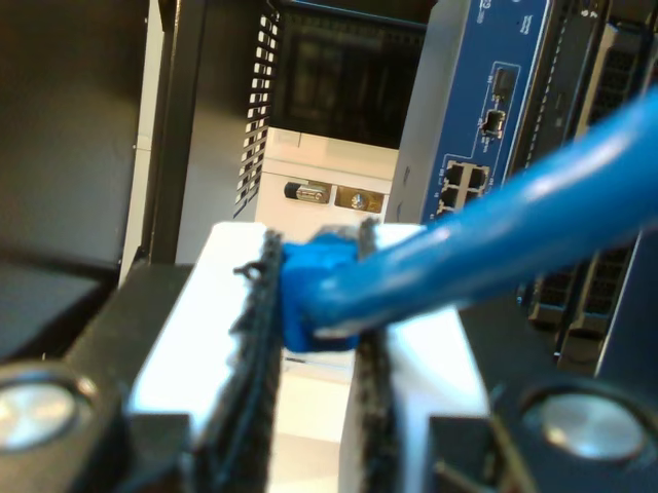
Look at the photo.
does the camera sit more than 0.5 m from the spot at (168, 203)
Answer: No.
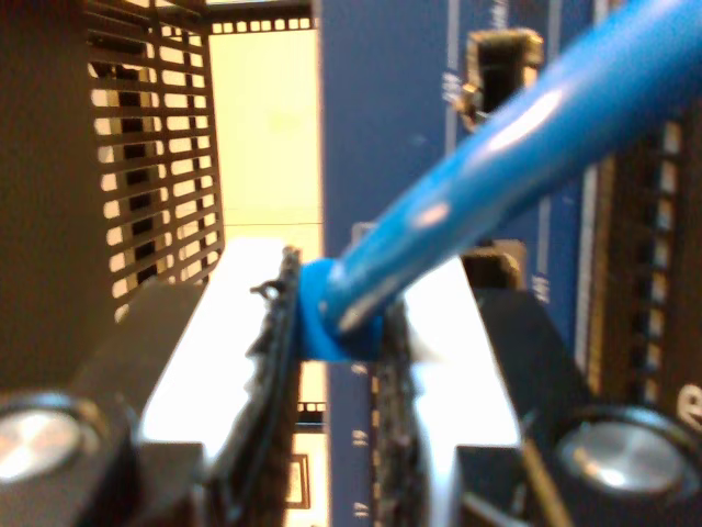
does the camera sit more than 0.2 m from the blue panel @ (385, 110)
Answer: No.
